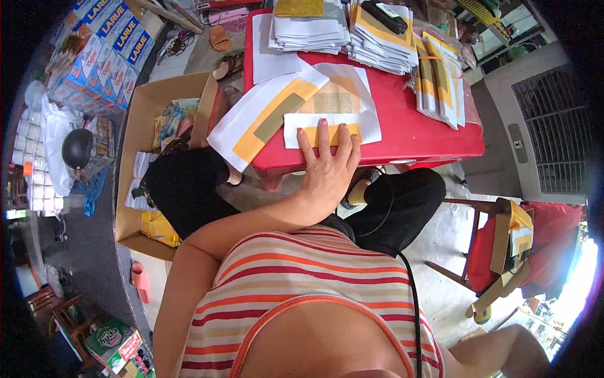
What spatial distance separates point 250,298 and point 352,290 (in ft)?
0.328

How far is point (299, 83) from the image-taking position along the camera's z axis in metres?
0.312

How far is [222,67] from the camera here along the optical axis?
29.13 inches

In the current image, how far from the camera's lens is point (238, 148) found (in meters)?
0.306

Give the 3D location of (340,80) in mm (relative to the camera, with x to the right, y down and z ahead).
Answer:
(69, -220, 324)

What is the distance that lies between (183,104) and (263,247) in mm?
908

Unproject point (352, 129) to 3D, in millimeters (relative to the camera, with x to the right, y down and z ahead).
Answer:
(87, -117, 331)

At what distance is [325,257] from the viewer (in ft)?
0.659

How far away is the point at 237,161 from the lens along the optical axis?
1.014 ft

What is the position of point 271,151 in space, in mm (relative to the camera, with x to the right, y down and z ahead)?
(-56, -74, 324)

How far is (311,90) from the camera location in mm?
316

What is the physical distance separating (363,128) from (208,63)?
948 millimetres

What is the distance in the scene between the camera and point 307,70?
315 millimetres

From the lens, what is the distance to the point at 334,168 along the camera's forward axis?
0.984 feet

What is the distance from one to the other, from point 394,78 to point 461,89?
24.0 cm

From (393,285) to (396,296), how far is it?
14 mm

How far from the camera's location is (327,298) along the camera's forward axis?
162 mm
